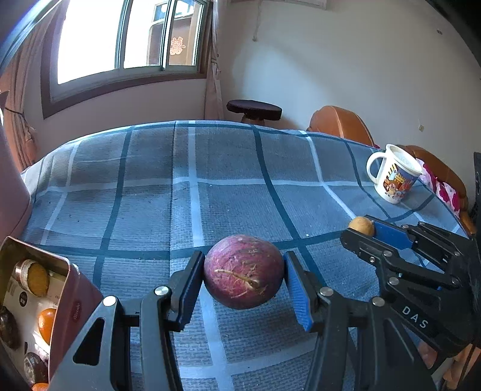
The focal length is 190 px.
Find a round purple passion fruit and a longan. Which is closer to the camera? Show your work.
Round purple passion fruit: at (243, 271), depth ≈ 9.1 cm
Longan: at (361, 226), depth ≈ 13.2 cm
Comparison: 9.1 < 13.2
Closer: round purple passion fruit
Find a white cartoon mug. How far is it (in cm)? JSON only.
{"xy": [394, 174], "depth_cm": 25.9}
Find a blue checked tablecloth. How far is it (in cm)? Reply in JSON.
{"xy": [150, 186], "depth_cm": 21.5}
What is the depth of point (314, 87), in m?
1.811
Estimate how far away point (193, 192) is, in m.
0.217
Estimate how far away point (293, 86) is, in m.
1.890
